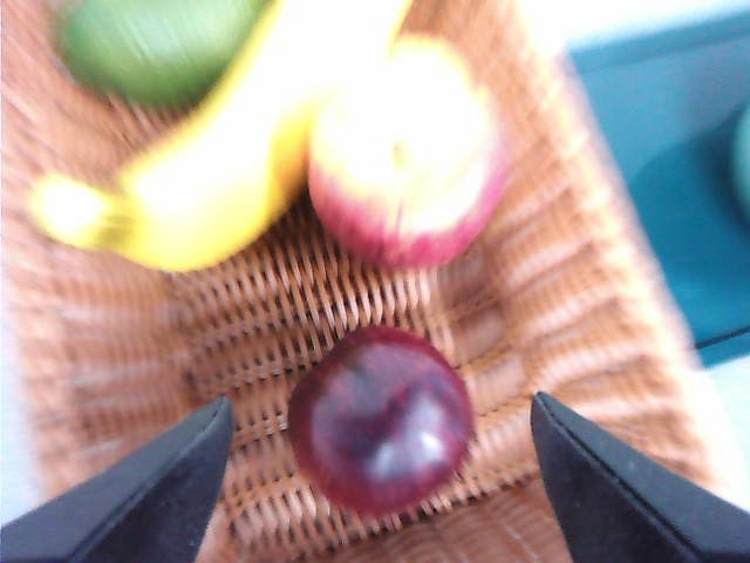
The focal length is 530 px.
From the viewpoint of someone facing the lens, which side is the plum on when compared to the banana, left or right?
left
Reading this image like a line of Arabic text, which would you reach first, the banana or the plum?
the plum
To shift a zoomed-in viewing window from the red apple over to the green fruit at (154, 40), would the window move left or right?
left
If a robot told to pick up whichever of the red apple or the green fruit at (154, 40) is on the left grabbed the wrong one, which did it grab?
the red apple
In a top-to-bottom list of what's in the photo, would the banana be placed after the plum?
no
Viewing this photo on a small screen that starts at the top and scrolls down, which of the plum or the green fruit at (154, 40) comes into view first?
the green fruit
